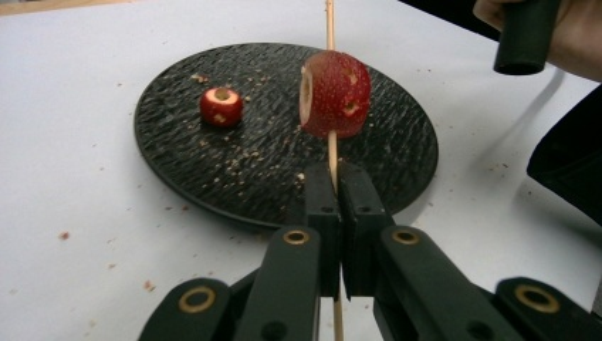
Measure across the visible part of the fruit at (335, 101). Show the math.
Actual span ≈ 2.2 cm
Opposite edges: (335, 51), (335, 131)
Span in the image = 131 - 51 = 80 px
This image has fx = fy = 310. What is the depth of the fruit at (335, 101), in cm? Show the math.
Distance from the camera = focal length × actual span / span in the image = 310 × 2.2 / 80 = 8.5 cm
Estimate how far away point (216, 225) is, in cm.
17.3
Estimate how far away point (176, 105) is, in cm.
21.6
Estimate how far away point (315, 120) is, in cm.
9.0
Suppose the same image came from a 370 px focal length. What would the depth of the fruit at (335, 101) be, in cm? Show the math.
Distance from the camera = focal length × actual span / span in the image = 370 × 2.2 / 80 = 10.2 cm
